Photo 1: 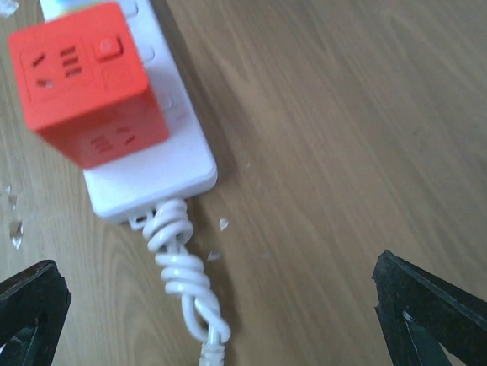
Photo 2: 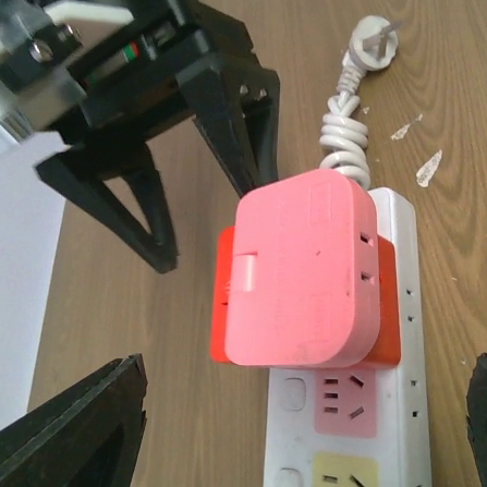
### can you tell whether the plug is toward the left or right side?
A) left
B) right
B) right

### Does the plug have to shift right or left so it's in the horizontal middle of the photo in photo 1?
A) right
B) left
A) right

